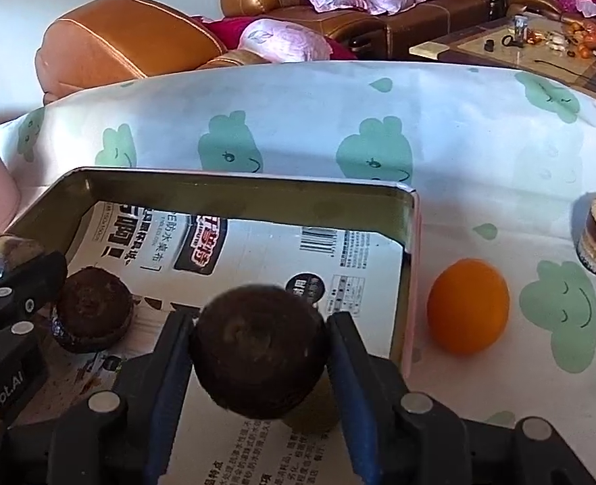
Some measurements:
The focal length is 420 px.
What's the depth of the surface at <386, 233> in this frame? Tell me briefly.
8.0 inches.

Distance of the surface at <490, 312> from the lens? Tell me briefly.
Approximately 5.9 inches.

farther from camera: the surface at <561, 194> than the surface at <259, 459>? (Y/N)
Y

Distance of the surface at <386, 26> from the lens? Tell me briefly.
Close to 78.6 inches.

